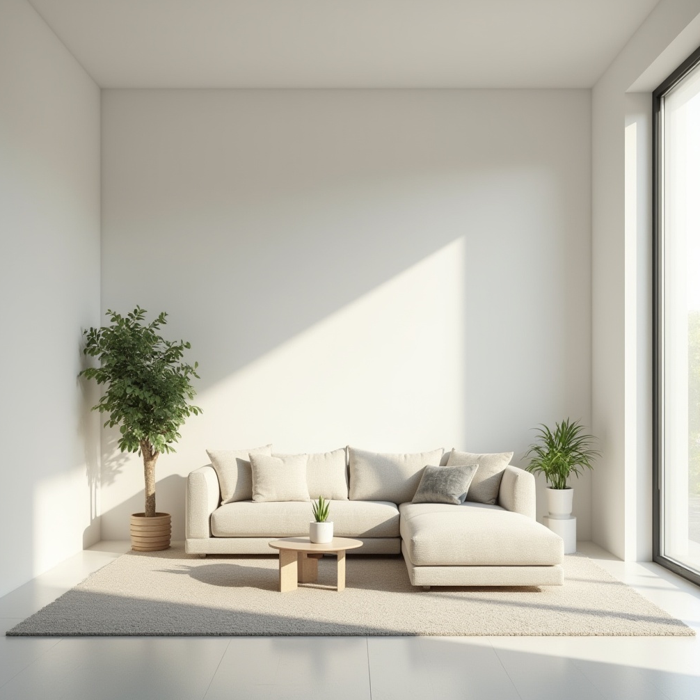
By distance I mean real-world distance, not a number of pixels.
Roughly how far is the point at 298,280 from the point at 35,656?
405cm

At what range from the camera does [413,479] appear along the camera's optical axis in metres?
6.61

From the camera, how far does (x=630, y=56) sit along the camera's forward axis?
20.2 feet

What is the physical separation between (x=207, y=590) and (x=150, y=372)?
2114 mm

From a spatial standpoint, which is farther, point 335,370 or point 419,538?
point 335,370

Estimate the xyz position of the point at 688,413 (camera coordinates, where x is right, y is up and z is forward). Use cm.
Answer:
(239, -45, 559)

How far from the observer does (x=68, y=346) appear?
6.30 meters

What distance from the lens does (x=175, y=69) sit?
22.2 ft

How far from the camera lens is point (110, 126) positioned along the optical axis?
23.5ft

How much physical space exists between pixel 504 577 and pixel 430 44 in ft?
13.4

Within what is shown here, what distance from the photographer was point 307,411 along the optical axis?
7.07 m

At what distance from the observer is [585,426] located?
23.2ft

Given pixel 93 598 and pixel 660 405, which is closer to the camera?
pixel 93 598

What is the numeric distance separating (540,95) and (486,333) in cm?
222

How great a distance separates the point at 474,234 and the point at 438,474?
224 centimetres

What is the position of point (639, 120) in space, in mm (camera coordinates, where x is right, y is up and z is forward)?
(2285, 1818, 6263)

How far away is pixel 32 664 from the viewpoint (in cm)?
370

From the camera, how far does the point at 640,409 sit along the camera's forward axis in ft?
20.3

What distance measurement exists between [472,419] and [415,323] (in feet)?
3.28

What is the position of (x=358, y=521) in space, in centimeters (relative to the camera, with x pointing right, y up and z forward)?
(7, -132, 612)

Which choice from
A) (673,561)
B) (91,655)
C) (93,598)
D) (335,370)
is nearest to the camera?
(91,655)

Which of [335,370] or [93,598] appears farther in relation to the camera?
[335,370]

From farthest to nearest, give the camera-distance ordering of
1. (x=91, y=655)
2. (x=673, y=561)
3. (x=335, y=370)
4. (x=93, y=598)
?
(x=335, y=370) → (x=673, y=561) → (x=93, y=598) → (x=91, y=655)
